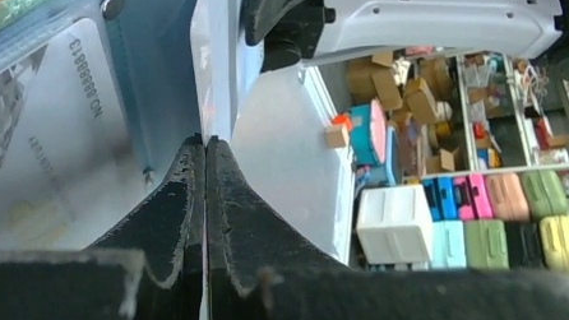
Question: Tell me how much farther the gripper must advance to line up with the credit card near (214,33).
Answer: 20 millimetres along the approach axis.

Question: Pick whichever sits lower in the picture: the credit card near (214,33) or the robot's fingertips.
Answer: In the picture, the robot's fingertips appear lower than the credit card near (214,33).

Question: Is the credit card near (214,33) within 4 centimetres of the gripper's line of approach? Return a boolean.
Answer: True

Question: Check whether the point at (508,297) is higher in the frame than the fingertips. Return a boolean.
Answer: False.

